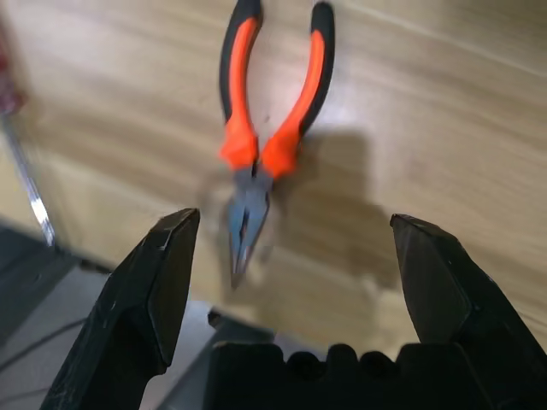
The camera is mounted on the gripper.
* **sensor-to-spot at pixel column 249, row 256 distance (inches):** 7.9
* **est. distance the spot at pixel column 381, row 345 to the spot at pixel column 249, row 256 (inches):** 3.7
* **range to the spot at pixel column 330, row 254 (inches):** 7.7
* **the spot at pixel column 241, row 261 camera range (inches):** 8.0
